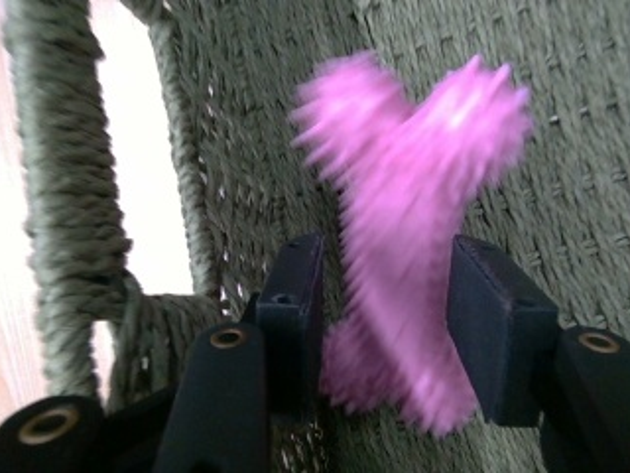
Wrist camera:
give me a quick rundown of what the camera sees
A bright pink, bone-shaped toy with a spiky texture is between two black gripper jaws. Behind it is grey-green woven furniture with a rope-like wrapped frame on the left. The toy looks a bit blurred.
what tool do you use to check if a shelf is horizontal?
A spirit level
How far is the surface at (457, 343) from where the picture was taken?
4 in
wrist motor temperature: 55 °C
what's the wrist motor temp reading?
The wrist motor temperature is 55 °C.
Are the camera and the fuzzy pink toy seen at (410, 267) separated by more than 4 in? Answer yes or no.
yes
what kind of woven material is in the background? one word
Wicker
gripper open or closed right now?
Open, with the jaws apart
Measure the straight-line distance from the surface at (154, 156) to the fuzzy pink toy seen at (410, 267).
6 in
